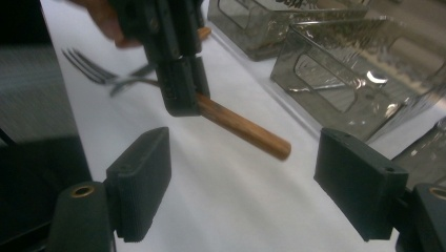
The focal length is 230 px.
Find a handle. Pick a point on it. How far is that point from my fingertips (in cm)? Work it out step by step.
Where the fingertips would meet: at (240, 139), depth ~ 11.2 cm
Handle: at (244, 129), depth ~ 16.3 cm
Forward = object depth - fingertip depth = 16.3 - 11.2 = 5.1 cm
Right of the fingertips ~ 0.7 cm
Down from the fingertips ~ -0.4 cm
Distance = sqrt(forward**2 + right**2 + down**2) = sqrt(5.1**2 + 0.7**2 + (-0.4)**2) = 5.2 cm
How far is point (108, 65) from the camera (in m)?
0.273
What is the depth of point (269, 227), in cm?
18.0
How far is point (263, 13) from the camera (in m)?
0.301
